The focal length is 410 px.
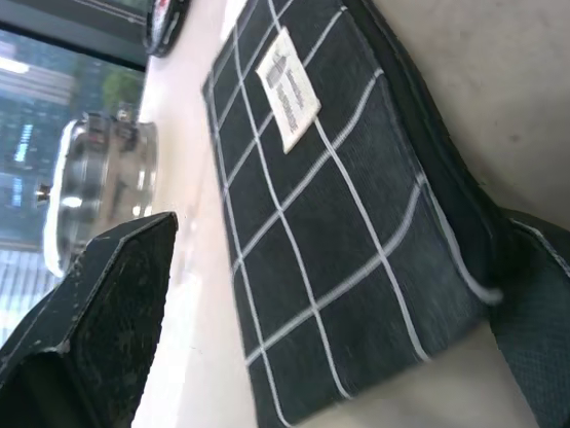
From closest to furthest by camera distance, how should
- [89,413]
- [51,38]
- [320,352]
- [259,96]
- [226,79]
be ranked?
[89,413] → [320,352] → [259,96] → [226,79] → [51,38]

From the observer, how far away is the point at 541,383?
69 mm

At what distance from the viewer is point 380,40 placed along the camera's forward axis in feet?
0.384

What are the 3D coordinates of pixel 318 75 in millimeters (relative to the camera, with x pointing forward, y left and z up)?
(140, -12, 48)

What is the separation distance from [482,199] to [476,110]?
36 millimetres

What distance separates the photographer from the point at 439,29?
0.117 metres

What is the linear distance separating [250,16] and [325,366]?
17.8 cm

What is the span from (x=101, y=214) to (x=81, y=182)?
41 mm

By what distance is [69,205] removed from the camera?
1.468 feet

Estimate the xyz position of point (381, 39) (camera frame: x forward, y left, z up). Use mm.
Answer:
(117, -28, 51)

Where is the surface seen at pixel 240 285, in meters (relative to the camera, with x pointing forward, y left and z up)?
(0.179, 0.019, -0.031)

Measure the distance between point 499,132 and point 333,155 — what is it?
0.046 meters

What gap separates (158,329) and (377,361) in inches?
2.13

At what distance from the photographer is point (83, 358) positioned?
6.0 cm

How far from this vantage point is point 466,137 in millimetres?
104

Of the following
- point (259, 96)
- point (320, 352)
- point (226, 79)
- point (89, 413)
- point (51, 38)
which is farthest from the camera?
point (51, 38)

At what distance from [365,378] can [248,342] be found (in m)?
0.071

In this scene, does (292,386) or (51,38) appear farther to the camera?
(51,38)

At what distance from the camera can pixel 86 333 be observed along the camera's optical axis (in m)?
0.061

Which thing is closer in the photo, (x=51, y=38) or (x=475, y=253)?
(x=475, y=253)

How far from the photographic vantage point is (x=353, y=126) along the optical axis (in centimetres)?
11.8

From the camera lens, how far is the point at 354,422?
4.80 inches
